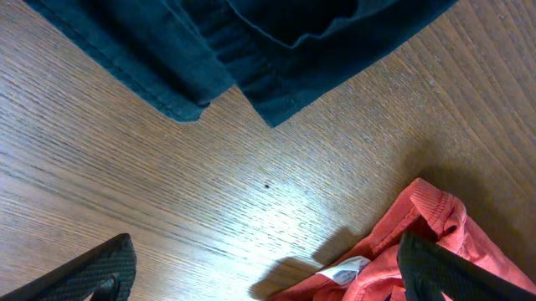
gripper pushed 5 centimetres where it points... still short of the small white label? Yes
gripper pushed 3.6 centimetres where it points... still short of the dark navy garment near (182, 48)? No
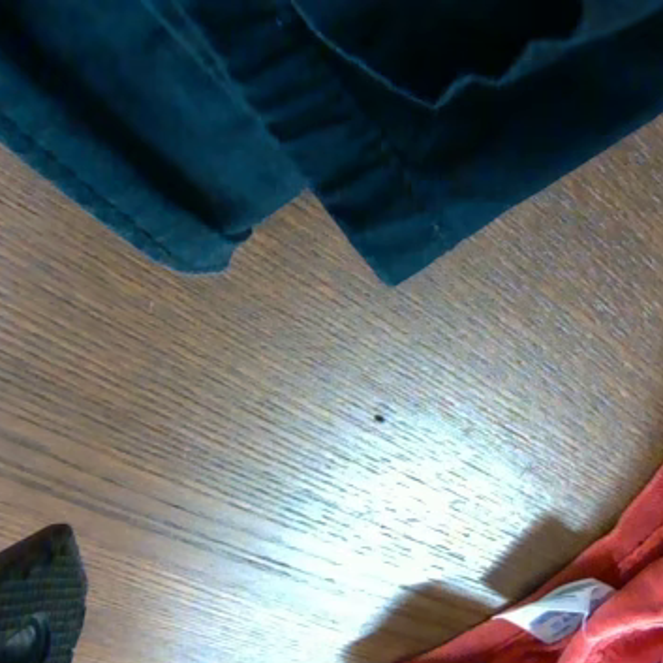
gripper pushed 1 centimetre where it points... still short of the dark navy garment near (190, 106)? Yes
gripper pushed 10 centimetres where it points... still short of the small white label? No
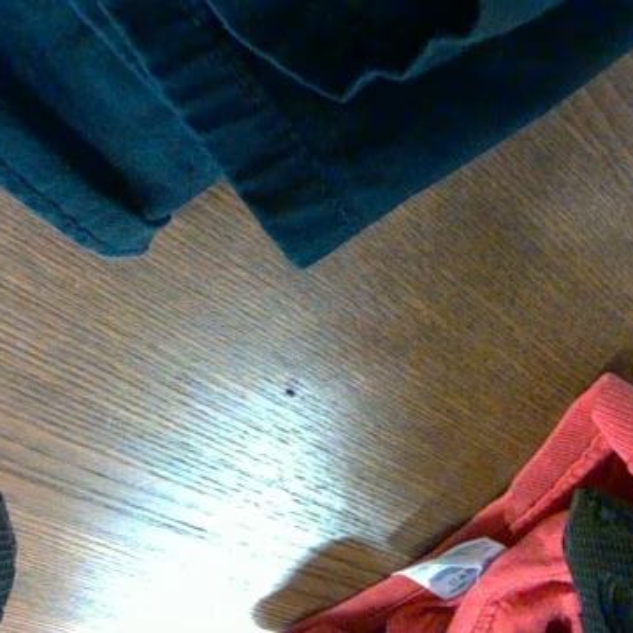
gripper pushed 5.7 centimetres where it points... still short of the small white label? Yes
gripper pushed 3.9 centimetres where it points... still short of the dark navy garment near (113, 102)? No
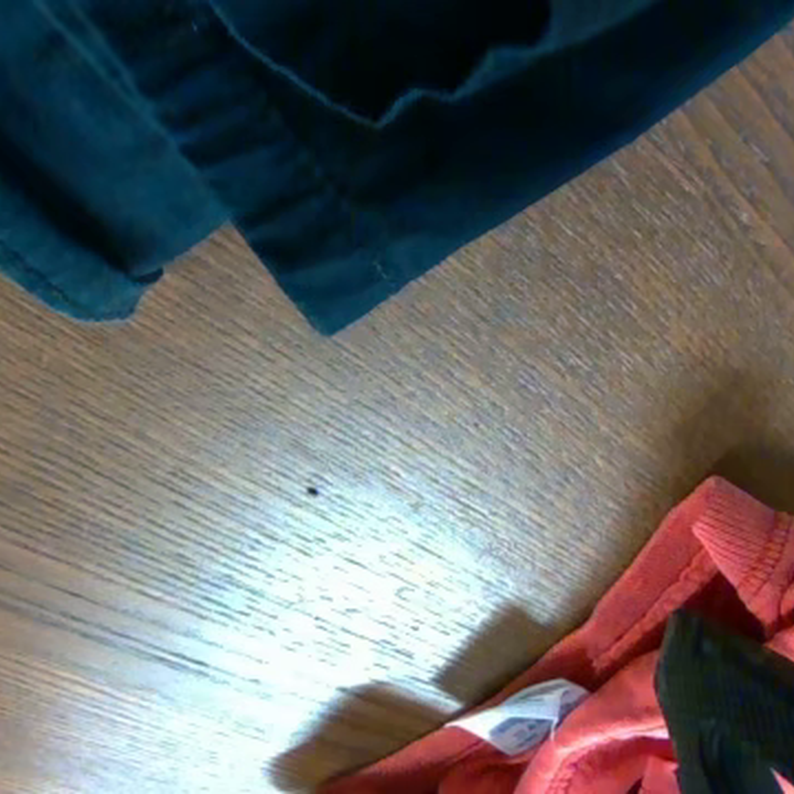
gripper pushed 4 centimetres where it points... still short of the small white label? Yes
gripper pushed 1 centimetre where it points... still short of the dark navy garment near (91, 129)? Yes
